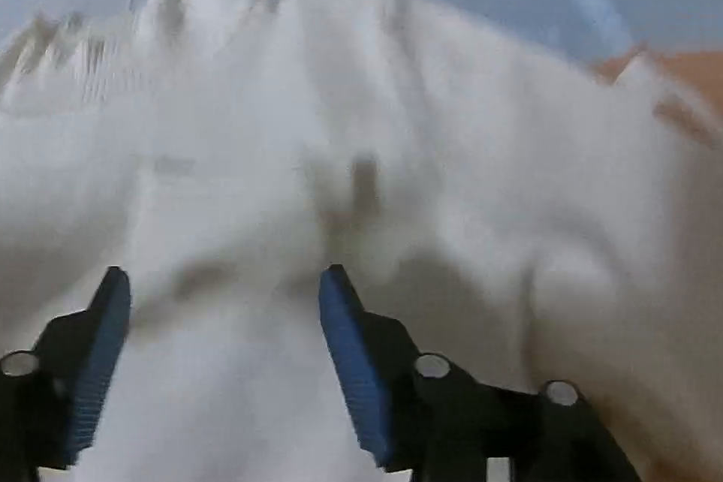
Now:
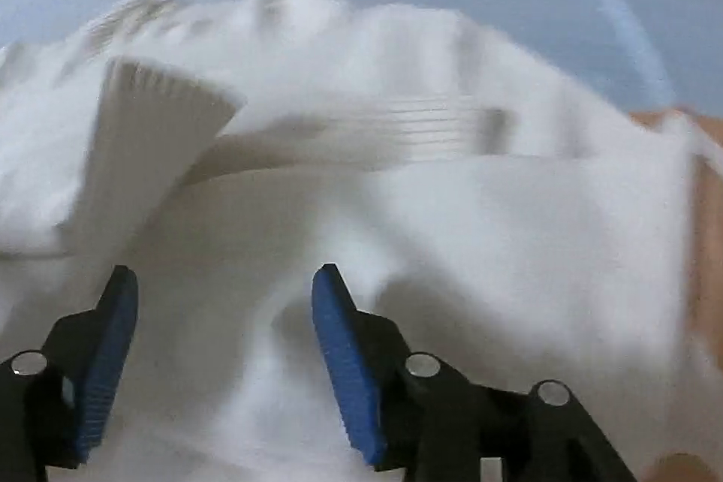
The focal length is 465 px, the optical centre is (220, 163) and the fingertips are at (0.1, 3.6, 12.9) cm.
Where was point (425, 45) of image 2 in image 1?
[359, 31]
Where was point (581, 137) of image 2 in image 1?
[545, 103]
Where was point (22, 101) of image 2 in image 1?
out of view
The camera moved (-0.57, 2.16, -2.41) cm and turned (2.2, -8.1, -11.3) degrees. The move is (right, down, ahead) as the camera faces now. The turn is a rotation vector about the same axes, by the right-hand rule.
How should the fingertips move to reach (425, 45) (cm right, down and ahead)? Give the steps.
Same point in image 1: (359, 31)
Lens distortion: too large to triangulate
Depth by eye: about 21.2 cm
Right of the camera: about 10.3 cm
Down from the camera: about -5.9 cm
From the fingertips = (right, down, depth) - fingertips = (10.3, -5.9, 21.2) - (0.1, 3.6, 12.9) = (10.2, -9.5, 8.3) cm
Between the fingers? no
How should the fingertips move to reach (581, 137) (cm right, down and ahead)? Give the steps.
Same point in image 1: (545, 103)
Lens distortion: too large to triangulate
Depth by eye: about 15.9 cm
Right of the camera: about 15.9 cm
Down from the camera: about -1.1 cm
From the fingertips = (right, down, depth) - fingertips = (15.9, -1.1, 15.9) - (0.1, 3.6, 12.9) = (15.8, -4.7, 3.0) cm
Between the fingers? no
